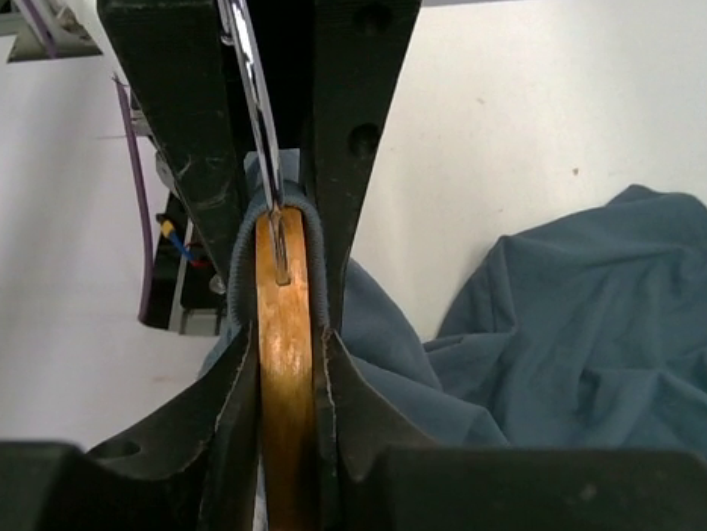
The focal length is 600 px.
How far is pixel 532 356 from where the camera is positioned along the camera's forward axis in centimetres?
42.1

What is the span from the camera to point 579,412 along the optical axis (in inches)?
15.74

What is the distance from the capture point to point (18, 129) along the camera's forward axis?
634mm

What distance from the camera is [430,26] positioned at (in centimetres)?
66.0

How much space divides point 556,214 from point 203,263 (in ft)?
0.993

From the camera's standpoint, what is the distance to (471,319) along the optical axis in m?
0.456

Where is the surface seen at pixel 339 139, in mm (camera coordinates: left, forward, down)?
(4, 147, -31)

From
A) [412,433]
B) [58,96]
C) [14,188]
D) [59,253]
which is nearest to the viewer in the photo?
[412,433]

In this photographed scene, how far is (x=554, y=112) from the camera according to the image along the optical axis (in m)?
0.575

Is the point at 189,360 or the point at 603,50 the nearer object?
the point at 189,360

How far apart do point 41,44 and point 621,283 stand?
0.689m

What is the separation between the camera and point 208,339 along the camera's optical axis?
47.3 cm

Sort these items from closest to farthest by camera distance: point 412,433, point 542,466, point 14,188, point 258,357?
point 542,466
point 412,433
point 258,357
point 14,188

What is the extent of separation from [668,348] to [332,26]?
15.77 inches

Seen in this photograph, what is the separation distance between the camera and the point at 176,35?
11.7cm

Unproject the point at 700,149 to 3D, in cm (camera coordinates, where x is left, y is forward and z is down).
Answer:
(-30.5, 53.8, -10.2)

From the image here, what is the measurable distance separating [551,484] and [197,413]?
0.065m

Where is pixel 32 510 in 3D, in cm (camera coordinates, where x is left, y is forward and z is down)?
(1.8, 3.2, 1.4)

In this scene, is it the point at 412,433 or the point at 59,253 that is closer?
the point at 412,433

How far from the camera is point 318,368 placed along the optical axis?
114mm

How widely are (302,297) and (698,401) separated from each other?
1.176 feet

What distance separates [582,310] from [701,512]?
43.8 cm

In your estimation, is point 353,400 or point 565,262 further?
point 565,262
